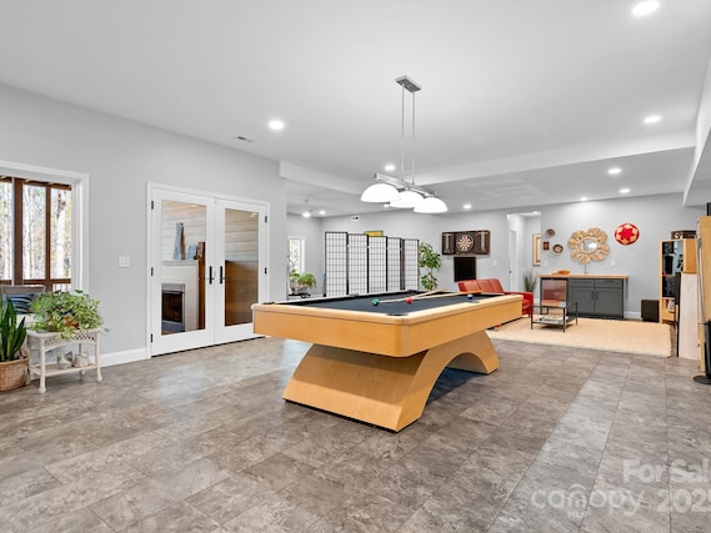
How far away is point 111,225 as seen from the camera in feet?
14.3

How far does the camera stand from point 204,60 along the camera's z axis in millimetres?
3207

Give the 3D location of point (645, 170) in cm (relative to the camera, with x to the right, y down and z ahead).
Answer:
(423, -140, 590)

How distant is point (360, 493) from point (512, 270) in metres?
9.64

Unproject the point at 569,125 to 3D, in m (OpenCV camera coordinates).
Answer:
(2.42, -1.60, 4.57)

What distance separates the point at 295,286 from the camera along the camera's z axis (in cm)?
1089

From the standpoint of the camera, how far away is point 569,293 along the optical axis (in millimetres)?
8701

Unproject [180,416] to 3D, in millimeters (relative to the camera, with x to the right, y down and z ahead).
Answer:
(-1265, 1084, 2898)

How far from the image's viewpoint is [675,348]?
5268 millimetres

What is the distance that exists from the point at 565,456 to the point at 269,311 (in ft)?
6.94

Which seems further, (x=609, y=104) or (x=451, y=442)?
(x=609, y=104)

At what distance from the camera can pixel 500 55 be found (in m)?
3.12

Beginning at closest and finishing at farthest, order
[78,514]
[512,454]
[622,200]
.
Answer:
[78,514], [512,454], [622,200]

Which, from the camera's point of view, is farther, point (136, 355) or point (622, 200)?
point (622, 200)

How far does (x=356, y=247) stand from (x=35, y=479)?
6.72 m

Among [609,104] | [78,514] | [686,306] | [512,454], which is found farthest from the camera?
[686,306]

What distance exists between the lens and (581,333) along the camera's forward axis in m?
6.33

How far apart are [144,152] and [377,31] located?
320 centimetres

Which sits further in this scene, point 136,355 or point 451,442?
point 136,355

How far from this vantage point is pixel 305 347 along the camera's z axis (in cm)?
531

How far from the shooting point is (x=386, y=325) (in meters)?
2.33

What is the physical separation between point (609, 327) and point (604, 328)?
21cm

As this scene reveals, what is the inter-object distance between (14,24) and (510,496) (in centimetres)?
419
